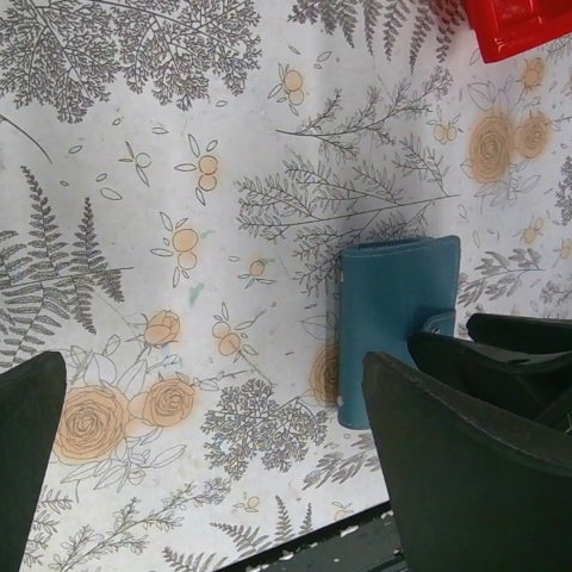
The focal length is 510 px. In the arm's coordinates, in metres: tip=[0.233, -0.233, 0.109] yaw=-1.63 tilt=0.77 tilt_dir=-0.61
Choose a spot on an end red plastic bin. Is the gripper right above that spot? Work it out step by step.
End red plastic bin: at (516, 24)
Where the gripper would land: (119, 287)
Offset right in the picture ≈ 0.196 m
Offset up in the picture ≈ 0.126 m
Picture right, in the arm's axes = (cos(yaw), sin(yaw)) = (cos(-1.63), sin(-1.63)) = (-0.059, -0.998)
Picture up, in the arm's axes = (-sin(yaw), cos(yaw)) = (0.998, -0.059)
Move = offset right × picture right + offset up × picture up = 0.196 × (-0.059, -0.998) + 0.126 × (0.998, -0.059) = (0.114, -0.203) m
Target = tip + move = (0.233, -0.233) + (0.114, -0.203) = (0.347, -0.436) m
Distance to move = √(0.114² + (-0.203)²) = 0.233 m
Lined up (within 0.02 m)? 0.233 ≥ 0.02, so no
